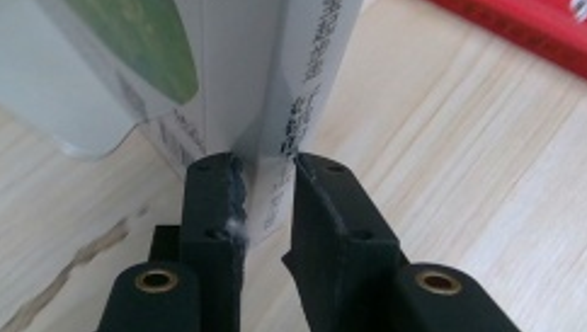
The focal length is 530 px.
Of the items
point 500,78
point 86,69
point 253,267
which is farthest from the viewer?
point 500,78

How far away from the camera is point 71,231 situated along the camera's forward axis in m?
0.14

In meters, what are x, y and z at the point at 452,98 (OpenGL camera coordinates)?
(0.051, 0.022, -0.181)

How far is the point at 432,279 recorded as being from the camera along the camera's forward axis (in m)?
0.08

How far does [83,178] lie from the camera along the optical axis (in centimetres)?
14.9

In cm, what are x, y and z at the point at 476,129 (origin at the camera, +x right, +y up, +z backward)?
(5.7, 1.2, -17.7)

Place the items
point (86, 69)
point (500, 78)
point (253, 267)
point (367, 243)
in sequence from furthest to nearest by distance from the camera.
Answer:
1. point (500, 78)
2. point (86, 69)
3. point (253, 267)
4. point (367, 243)

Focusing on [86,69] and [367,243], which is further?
[86,69]

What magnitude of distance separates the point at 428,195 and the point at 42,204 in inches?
4.46

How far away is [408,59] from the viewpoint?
185mm

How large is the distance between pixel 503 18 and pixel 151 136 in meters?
0.12

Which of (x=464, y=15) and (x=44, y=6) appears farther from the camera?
(x=464, y=15)

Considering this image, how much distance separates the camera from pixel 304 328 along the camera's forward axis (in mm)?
141

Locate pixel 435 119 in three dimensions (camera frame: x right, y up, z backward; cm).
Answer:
(4.4, 1.5, -17.6)

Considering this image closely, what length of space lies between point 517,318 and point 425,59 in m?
0.09

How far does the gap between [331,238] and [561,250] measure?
0.355 ft

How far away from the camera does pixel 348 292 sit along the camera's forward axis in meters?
0.08

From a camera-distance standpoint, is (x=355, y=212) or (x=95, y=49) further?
(x=95, y=49)

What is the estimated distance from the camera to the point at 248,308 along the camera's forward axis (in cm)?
14.1

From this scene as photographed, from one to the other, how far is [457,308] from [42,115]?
0.442ft

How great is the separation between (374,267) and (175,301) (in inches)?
1.12

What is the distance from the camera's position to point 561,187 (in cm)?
17.2

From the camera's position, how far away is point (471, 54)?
19.0 centimetres
